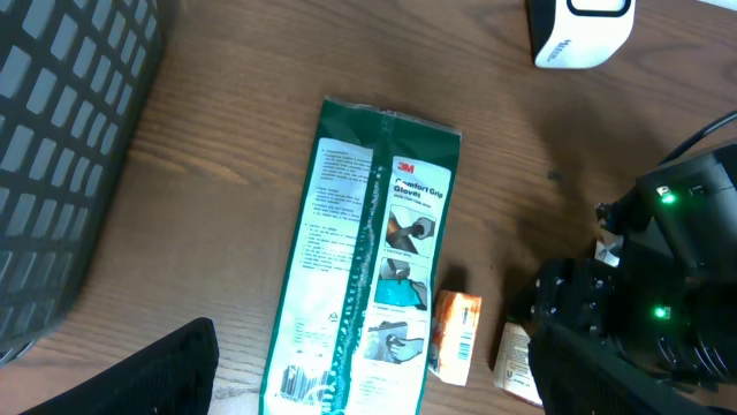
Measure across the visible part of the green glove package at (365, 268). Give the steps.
Physical size ≈ 12.9 cm
Endpoints: (290, 256), (433, 280)
Apparent size = √((433 - 290)² + (280 - 256)²) = 145 px
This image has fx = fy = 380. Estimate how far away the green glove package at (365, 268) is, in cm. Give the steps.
Depth = focal length × physical size / apparent size = 380 × 12.9 / 145 = 33.8 cm
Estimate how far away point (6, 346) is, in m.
0.241
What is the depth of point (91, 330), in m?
0.328
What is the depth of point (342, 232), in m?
0.323
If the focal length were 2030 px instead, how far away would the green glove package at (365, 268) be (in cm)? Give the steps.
Depth = focal length × physical size / apparent size = 2030 × 12.9 / 145 = 180.6 cm
